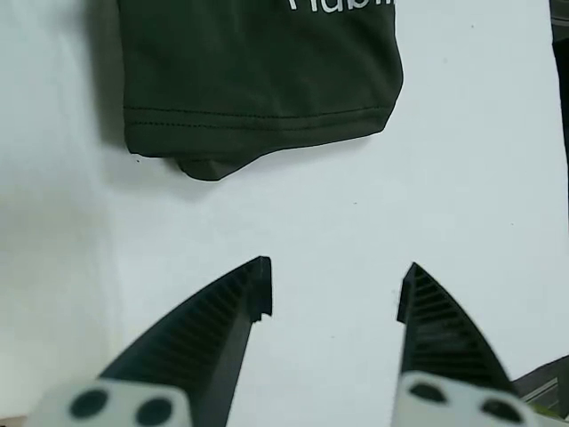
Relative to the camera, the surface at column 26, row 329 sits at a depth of 0.178 meters.
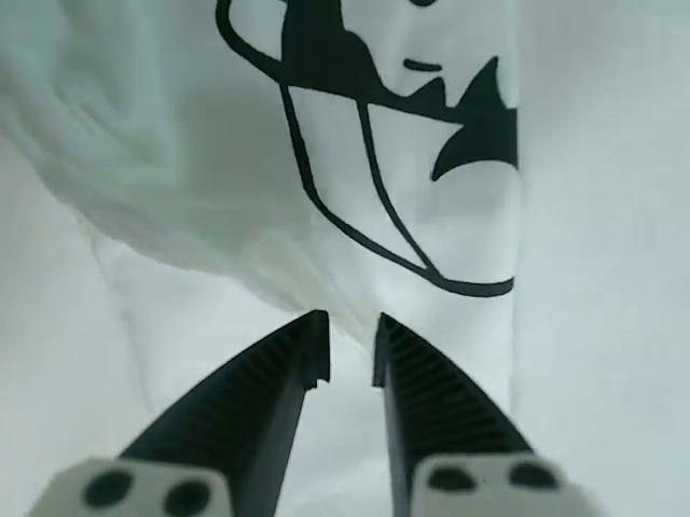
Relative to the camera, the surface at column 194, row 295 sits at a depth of 0.165 meters.
